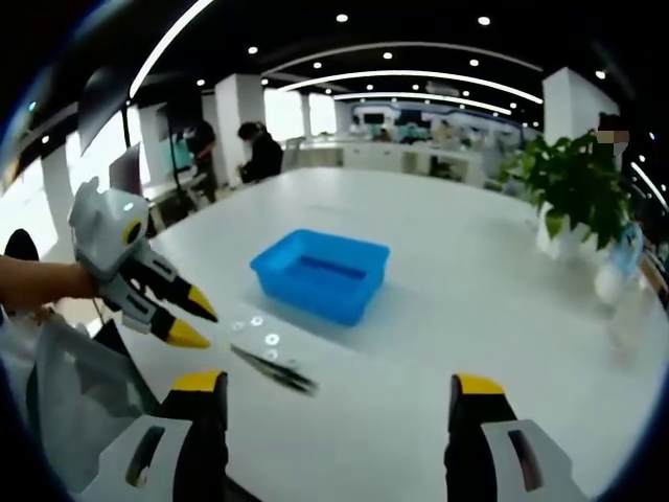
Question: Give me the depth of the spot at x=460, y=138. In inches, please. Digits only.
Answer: 153.1

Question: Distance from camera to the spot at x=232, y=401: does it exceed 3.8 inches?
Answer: Yes

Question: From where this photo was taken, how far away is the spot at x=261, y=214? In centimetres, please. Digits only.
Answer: 60.4

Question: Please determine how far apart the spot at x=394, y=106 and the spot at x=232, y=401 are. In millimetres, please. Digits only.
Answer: 6052

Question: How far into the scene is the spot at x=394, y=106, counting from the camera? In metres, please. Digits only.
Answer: 4.293

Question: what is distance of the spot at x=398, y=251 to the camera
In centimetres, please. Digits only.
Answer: 40.4

